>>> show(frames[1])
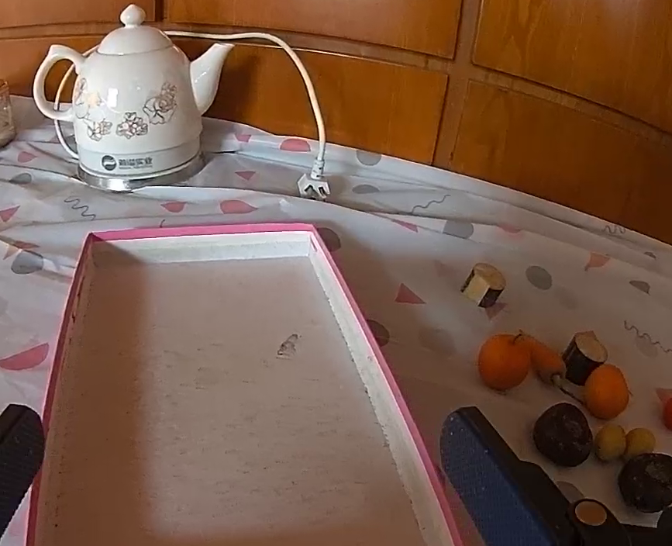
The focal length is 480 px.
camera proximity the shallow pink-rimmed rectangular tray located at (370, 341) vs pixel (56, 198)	The shallow pink-rimmed rectangular tray located at (370, 341).
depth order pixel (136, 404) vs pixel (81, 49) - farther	Pixel (81, 49).
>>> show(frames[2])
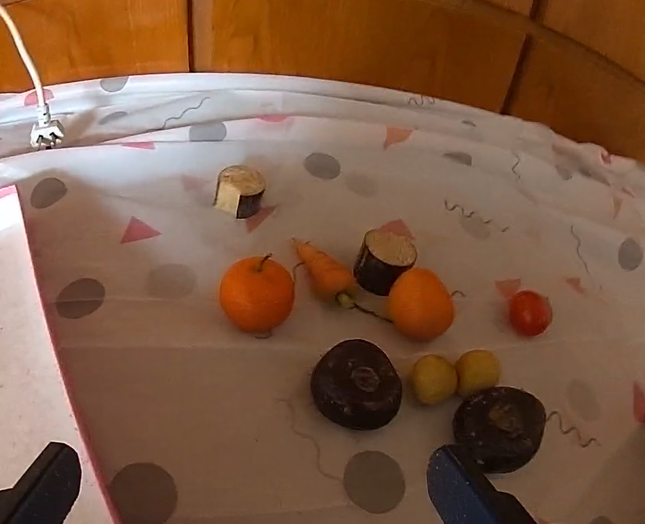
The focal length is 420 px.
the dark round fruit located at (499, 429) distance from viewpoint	17.7cm.
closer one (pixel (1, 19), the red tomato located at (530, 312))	The red tomato located at (530, 312).
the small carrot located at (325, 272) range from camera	24.2cm.
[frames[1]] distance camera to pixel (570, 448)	26.4cm.
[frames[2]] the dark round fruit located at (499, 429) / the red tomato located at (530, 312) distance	10.3cm.
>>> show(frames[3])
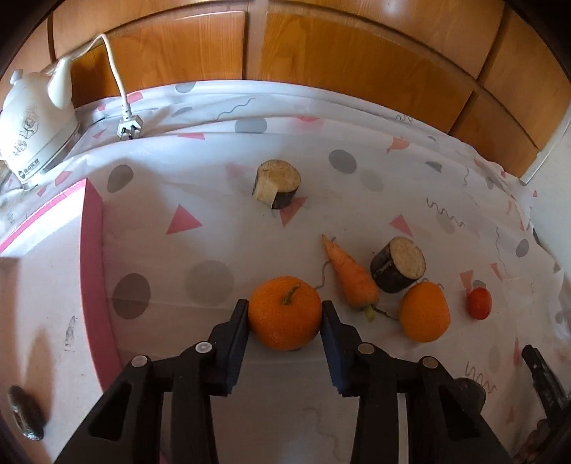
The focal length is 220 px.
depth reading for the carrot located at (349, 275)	13.5cm.
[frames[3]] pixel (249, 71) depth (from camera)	23.9cm.
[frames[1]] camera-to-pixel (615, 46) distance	45.0cm.
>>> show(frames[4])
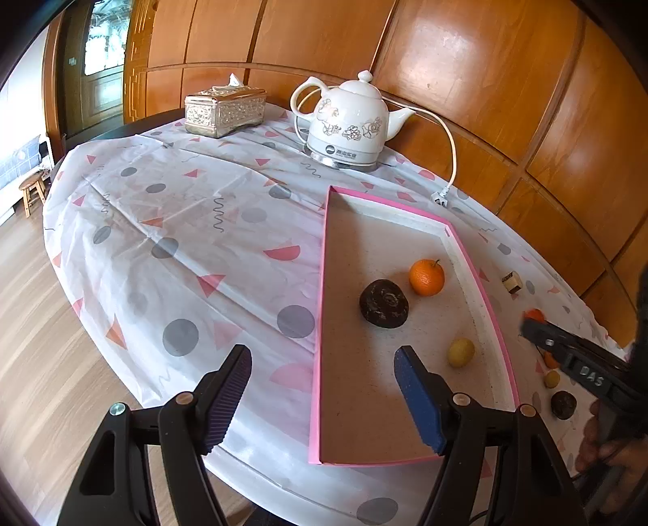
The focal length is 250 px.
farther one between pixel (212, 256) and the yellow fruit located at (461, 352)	Pixel (212, 256).
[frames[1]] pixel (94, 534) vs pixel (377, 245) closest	Pixel (94, 534).
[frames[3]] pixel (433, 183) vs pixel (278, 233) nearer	Pixel (278, 233).
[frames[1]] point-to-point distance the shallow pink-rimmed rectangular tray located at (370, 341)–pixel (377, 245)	16.2cm.
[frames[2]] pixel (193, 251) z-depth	25.4cm.
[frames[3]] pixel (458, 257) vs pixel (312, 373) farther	Pixel (458, 257).
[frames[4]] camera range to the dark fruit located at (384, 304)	20.1cm.
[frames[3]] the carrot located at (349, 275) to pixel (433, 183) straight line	19.5cm.
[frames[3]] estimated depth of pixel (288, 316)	9.8cm.
